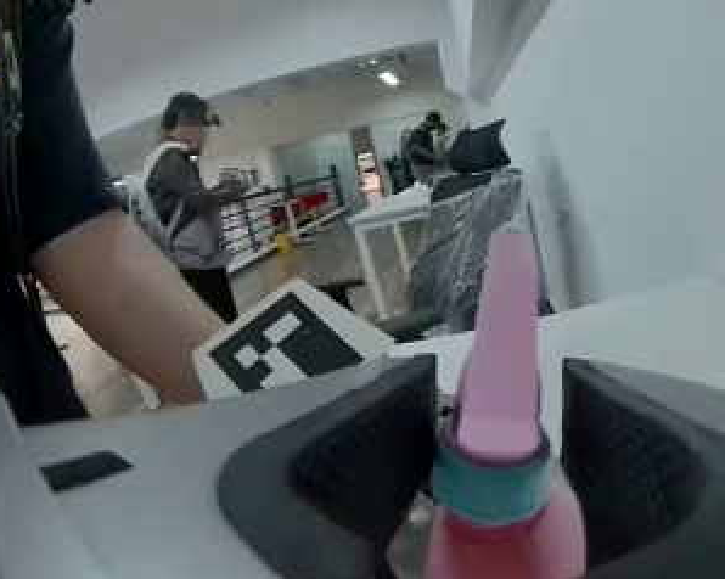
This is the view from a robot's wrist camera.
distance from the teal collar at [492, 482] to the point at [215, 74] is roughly 4.4 meters
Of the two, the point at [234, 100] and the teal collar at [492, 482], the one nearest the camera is the teal collar at [492, 482].
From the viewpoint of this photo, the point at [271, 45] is 3.3 meters away.
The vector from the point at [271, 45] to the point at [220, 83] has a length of 0.7 meters.
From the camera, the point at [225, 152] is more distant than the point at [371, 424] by 4.7 meters.
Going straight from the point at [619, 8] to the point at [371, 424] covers 0.6 meters.
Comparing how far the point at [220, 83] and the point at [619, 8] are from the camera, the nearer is the point at [619, 8].
